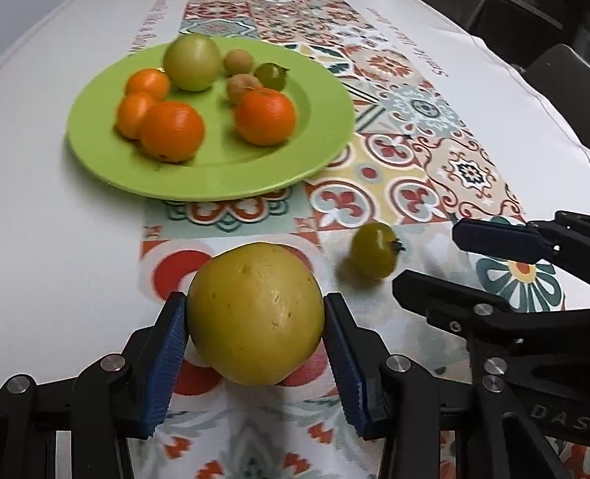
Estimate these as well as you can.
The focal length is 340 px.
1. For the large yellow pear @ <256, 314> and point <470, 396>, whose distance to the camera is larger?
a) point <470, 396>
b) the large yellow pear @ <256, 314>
b
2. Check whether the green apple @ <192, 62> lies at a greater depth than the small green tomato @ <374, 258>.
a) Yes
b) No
a
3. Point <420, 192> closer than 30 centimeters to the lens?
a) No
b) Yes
b
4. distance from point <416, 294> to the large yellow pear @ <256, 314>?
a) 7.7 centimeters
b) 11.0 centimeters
a
